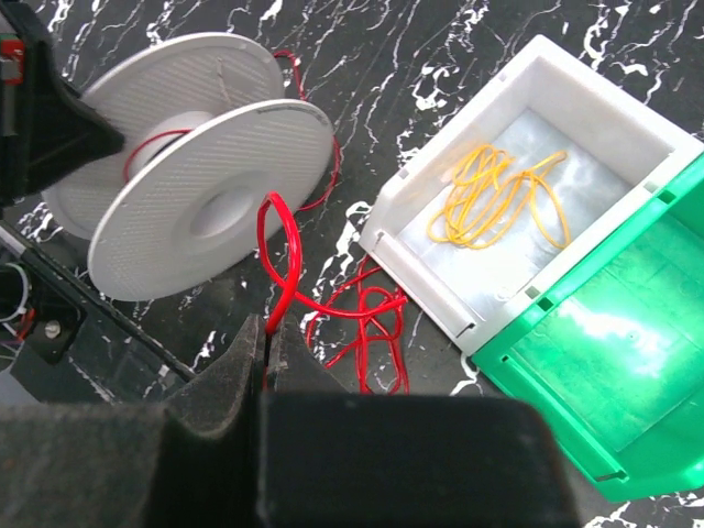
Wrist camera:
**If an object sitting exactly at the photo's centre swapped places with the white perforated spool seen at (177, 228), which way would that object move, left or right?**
Left.

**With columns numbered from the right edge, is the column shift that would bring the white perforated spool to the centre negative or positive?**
Negative.

